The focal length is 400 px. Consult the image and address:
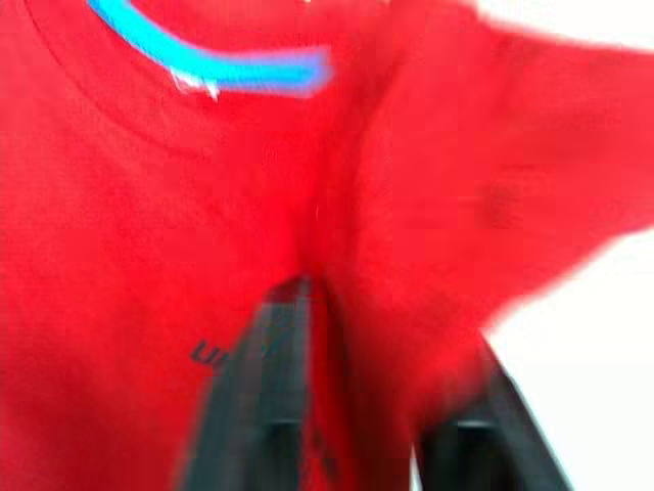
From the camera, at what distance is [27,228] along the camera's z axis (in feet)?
0.340

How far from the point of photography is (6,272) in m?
0.098

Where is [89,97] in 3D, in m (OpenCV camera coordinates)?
(-0.073, -0.045, 0.122)

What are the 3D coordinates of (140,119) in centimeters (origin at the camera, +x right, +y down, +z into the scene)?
(-5.7, -3.8, 12.1)

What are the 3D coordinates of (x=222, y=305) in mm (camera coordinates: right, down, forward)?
(-26, 16, 100)

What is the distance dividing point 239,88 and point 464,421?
11.2cm

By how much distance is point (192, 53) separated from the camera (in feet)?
0.418

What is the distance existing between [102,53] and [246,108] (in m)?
0.048

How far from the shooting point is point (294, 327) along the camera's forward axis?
0.070 metres

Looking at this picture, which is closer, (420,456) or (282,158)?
(420,456)

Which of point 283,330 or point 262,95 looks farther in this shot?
point 262,95

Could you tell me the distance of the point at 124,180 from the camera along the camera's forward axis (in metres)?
0.113

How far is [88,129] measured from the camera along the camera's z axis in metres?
0.118

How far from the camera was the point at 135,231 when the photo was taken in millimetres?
107

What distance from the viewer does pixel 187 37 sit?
0.421 ft

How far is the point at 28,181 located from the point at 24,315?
0.038 m

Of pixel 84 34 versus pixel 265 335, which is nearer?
pixel 265 335

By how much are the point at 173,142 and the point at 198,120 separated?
1.1cm

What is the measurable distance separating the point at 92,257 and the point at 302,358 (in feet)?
0.232

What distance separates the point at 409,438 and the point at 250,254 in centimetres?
6.1

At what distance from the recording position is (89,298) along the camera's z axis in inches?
3.90
